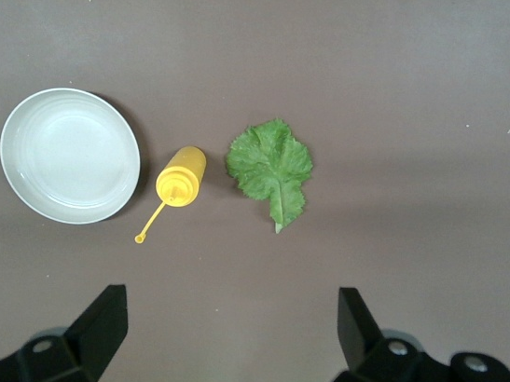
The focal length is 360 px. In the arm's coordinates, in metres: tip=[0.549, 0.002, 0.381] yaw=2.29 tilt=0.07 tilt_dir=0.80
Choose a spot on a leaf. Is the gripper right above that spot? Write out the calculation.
Leaf: at (268, 163)
Where the gripper would land: (248, 159)
Error right in the picture ≈ 0.029 m
Error up in the picture ≈ -0.005 m
Picture right, in the arm's axes = (cos(yaw), sin(yaw)) = (cos(2.29), sin(2.29)) = (-0.659, 0.752)
Picture up, in the arm's axes = (-sin(yaw), cos(yaw)) = (-0.752, -0.659)
Move = error right × picture right + error up × picture up = 0.029 × (-0.659, 0.752) + (-0.005) × (-0.752, -0.659) = (-0.015, 0.025) m
New position = tip + move = (0.549, 0.002) + (-0.015, 0.025) = (0.534, 0.027) m
Length of the move = √((-0.015)² + 0.025²) = 0.029 m
Lined up (within 0.02 m)? 0.029 ≥ 0.02, so no
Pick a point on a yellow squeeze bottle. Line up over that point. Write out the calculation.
Yellow squeeze bottle: at (179, 179)
Where the gripper would land: (248, 159)
Error right in the picture ≈ -0.074 m
Error up in the picture ≈ -0.001 m
Picture right, in the arm's axes = (cos(yaw), sin(yaw)) = (cos(2.29), sin(2.29)) = (-0.659, 0.752)
Picture up, in the arm's axes = (-sin(yaw), cos(yaw)) = (-0.752, -0.659)
Move = error right × picture right + error up × picture up = -0.074 × (-0.659, 0.752) + (-0.001) × (-0.752, -0.659) = (0.050, -0.055) m
New position = tip + move = (0.549, 0.002) + (0.050, -0.055) = (0.599, -0.053) m
Length of the move = √(0.050² + (-0.055)²) = 0.074 m
Lined up already (within 0.02 m)? 0.074 ≥ 0.02, so no
